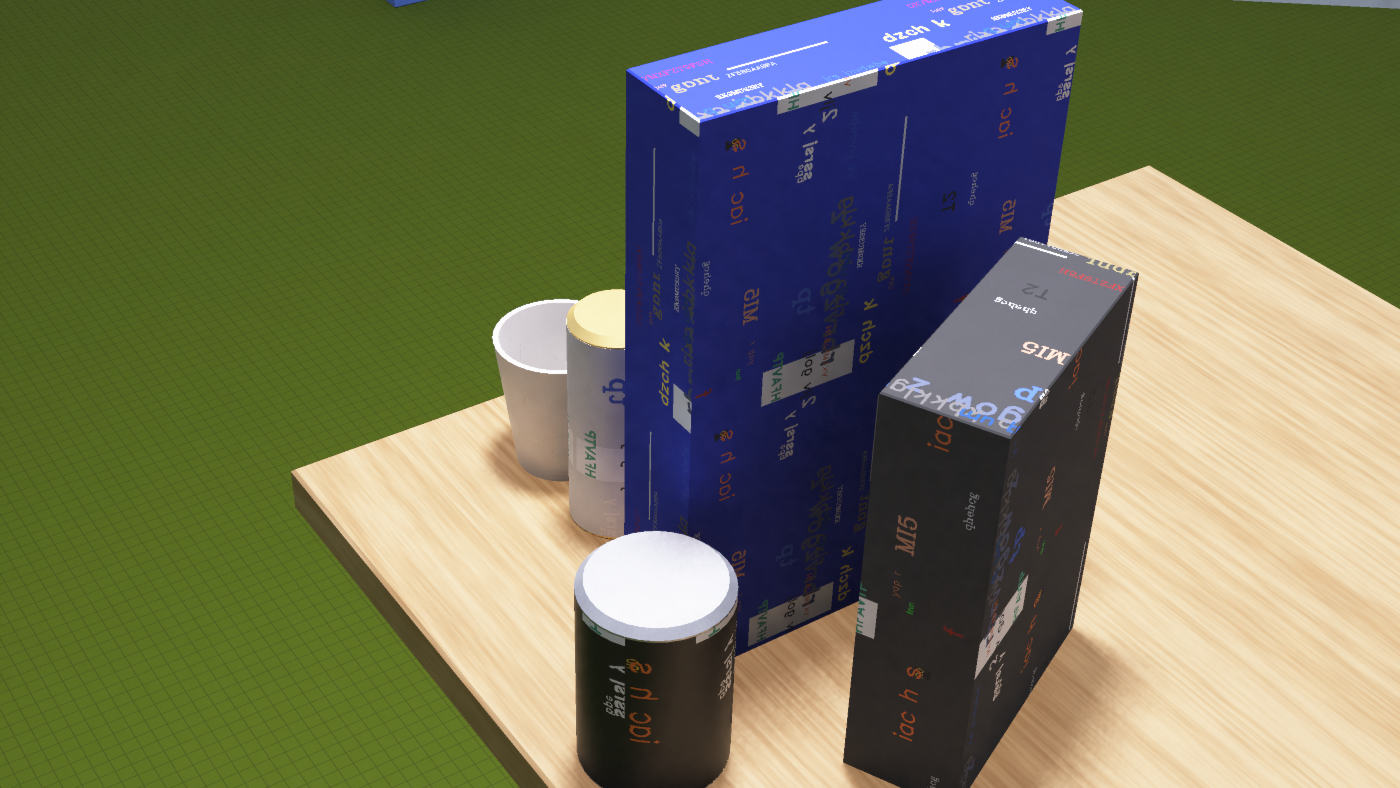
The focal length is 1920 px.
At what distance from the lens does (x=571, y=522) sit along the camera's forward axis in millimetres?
1066

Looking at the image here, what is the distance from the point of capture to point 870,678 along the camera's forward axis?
0.884 meters

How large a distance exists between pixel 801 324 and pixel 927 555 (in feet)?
0.412

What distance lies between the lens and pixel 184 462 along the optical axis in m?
2.635

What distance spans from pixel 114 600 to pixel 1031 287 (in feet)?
5.904

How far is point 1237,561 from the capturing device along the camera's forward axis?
1053 mm

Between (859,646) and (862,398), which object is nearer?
(859,646)

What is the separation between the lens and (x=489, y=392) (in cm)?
278.7

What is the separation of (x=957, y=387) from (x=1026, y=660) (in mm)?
193

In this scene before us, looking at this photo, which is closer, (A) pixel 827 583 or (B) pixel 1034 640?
(B) pixel 1034 640

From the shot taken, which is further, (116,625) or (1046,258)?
(116,625)

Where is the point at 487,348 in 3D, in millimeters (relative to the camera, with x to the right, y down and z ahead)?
(-318, -68, 2879)

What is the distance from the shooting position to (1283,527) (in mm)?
1078

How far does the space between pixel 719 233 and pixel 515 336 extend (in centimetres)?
29.4

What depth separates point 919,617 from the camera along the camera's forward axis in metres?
0.848

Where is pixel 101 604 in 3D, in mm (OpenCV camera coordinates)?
(-747, 263, 2397)

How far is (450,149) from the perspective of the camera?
338.1 cm
